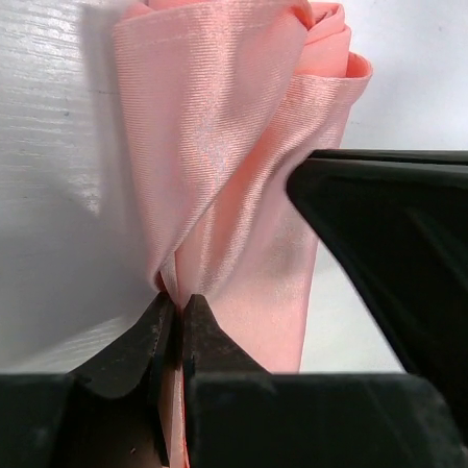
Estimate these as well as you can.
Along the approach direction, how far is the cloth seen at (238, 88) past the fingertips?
1.8cm.

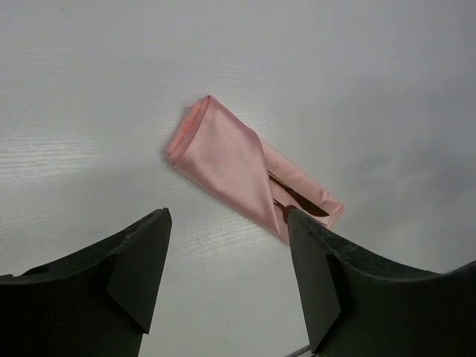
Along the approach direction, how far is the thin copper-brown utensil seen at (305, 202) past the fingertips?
14.3cm.

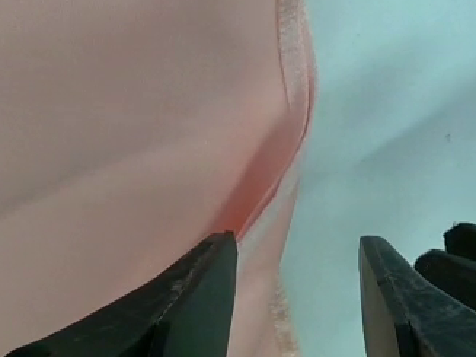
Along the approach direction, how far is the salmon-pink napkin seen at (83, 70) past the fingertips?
3.8cm.

